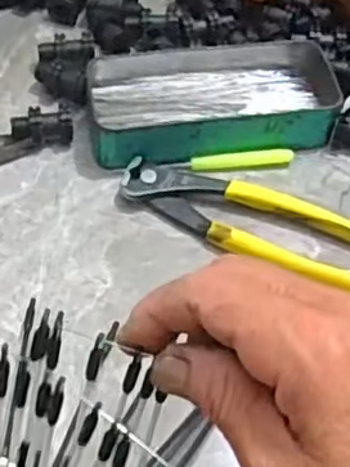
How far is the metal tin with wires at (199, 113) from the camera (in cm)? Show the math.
Opposite edges: (89, 117), (341, 90)
True span: about 15.8 cm
Apparent span = sqrt((341 - 89)^2 + (117 - 90)^2) = 253 px
Focal length: about 780 px
Depth = focal length * true span / apparent span = 780 * 15.8 / 253 = 48.7 cm
